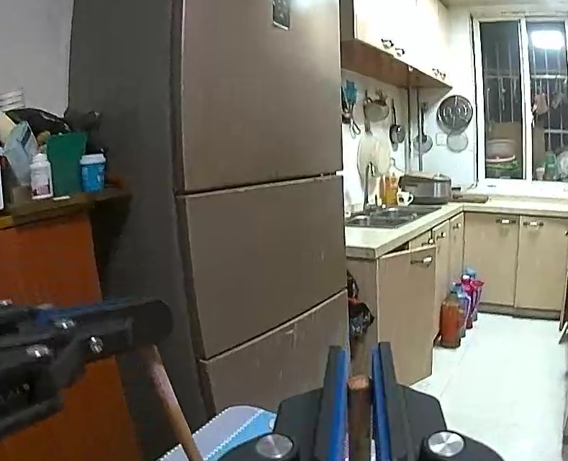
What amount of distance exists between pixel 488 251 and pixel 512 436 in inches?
59.35

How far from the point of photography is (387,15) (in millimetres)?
2030

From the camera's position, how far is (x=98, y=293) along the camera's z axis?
37.68 inches

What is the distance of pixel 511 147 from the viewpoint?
305.9 centimetres

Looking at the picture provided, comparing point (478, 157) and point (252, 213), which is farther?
point (478, 157)

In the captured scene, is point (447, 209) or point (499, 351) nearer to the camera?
point (499, 351)

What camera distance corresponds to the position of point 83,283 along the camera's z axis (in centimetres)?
92.5

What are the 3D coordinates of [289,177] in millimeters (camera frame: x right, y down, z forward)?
(13, -129, 1067)

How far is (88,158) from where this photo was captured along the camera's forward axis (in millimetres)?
883

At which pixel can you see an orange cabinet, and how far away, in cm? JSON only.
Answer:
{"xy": [40, 456], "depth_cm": 79.6}

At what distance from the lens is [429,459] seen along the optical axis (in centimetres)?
7.0

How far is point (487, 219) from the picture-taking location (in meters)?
2.742

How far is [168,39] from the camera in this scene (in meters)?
0.823

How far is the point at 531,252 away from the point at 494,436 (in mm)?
1476

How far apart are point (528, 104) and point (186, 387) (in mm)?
3142

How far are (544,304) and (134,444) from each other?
2669mm

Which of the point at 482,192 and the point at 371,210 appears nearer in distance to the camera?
the point at 371,210

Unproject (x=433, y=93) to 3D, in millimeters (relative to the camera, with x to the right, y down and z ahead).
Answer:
(1122, -1078, 3178)
